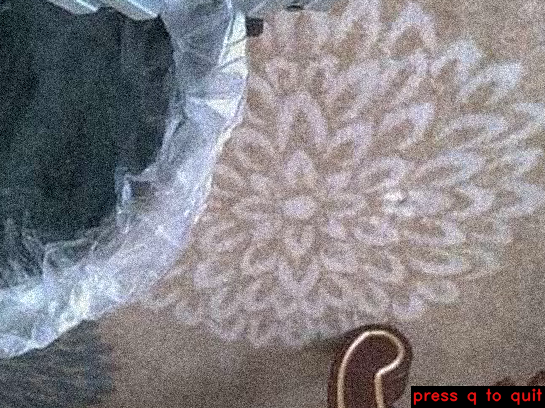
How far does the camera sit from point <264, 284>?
71.8 cm
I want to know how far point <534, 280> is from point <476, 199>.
14.2 cm
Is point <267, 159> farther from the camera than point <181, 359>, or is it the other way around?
Point <181, 359>
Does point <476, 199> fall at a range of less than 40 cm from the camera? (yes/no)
No
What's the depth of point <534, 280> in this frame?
71.3 cm
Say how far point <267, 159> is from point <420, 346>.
33.6 cm
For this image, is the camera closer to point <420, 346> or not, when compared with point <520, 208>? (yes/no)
No
